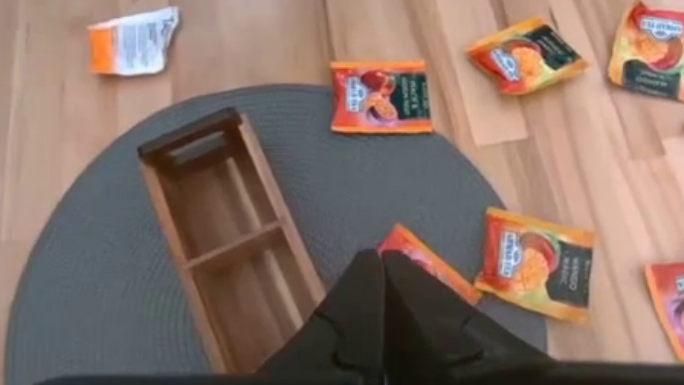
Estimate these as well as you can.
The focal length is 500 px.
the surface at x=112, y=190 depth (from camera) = 38 centimetres
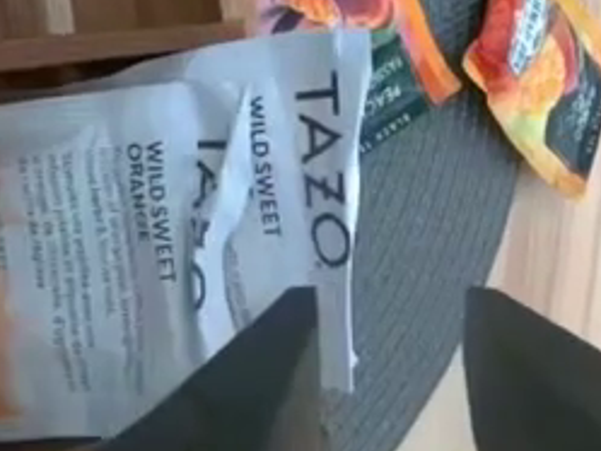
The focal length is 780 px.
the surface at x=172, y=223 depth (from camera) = 14 centimetres
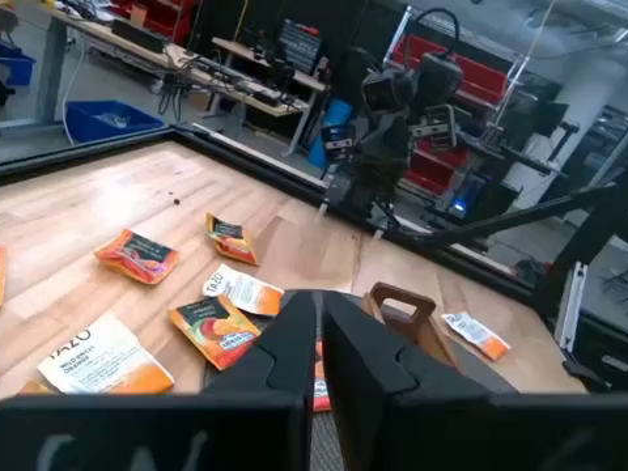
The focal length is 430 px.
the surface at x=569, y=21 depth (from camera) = 431 centimetres
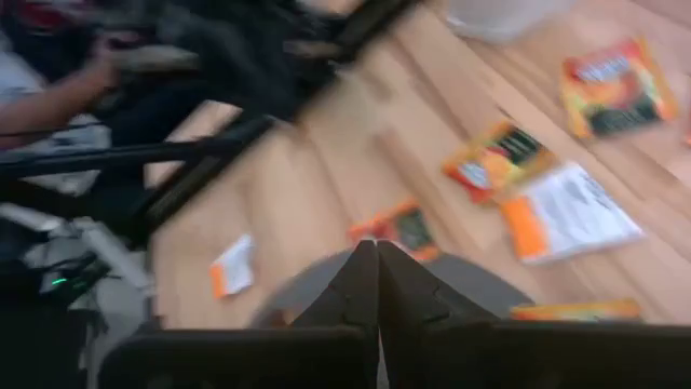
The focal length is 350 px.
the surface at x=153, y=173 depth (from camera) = 66 centimetres
